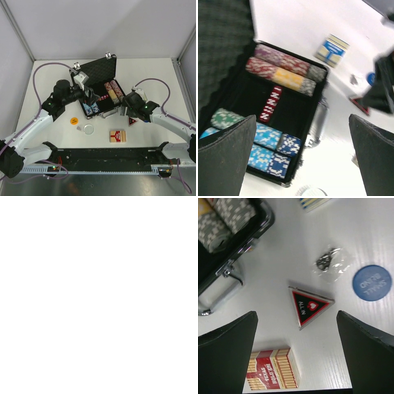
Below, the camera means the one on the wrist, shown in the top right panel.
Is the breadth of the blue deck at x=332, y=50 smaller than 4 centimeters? no
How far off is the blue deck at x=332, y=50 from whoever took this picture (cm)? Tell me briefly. Somewhere near 46.6 centimeters.
